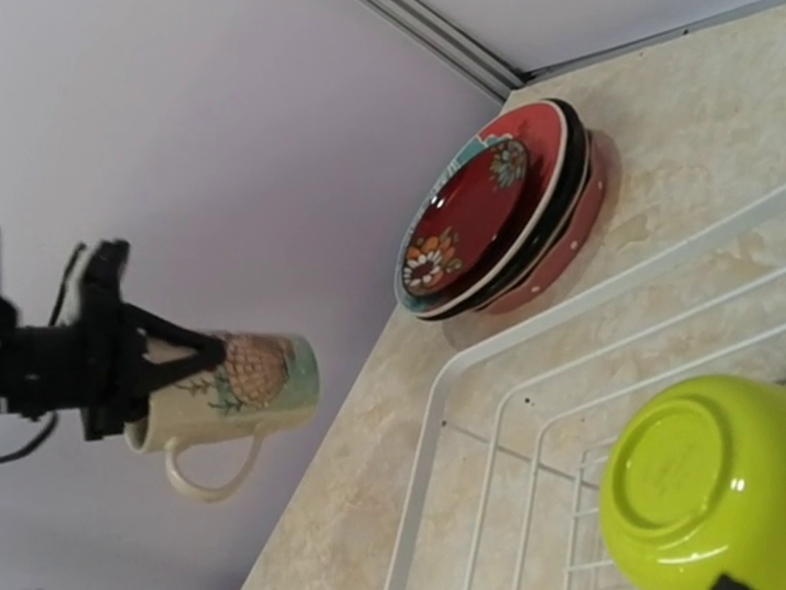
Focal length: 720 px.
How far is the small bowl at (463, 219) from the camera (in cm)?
61.5
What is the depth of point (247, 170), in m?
0.78
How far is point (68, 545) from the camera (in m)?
0.72
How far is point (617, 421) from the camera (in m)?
0.41
